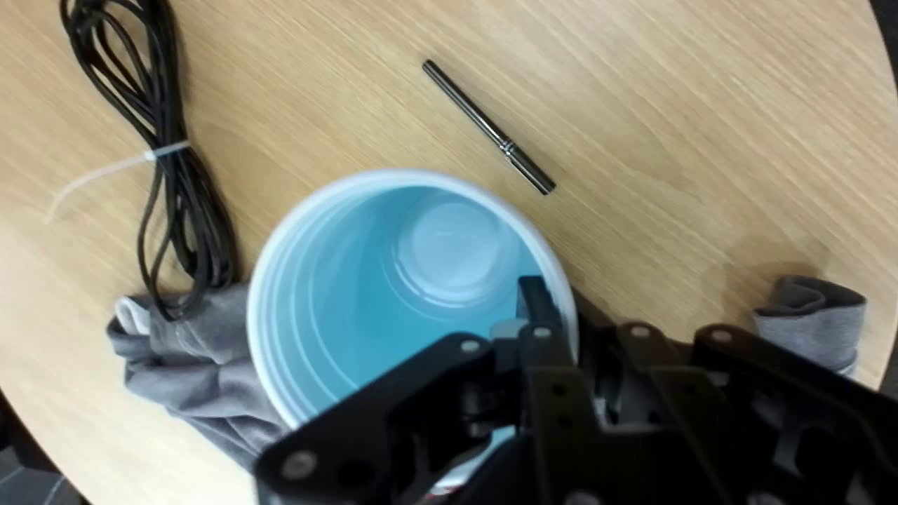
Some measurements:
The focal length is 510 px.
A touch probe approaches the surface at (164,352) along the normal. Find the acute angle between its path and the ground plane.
Approx. 68°.
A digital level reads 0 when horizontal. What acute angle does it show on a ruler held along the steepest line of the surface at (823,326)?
Approx. 9°.
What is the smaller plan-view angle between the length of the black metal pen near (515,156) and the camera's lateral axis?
Approx. 43°.
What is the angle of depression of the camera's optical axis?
Approx. 67°.
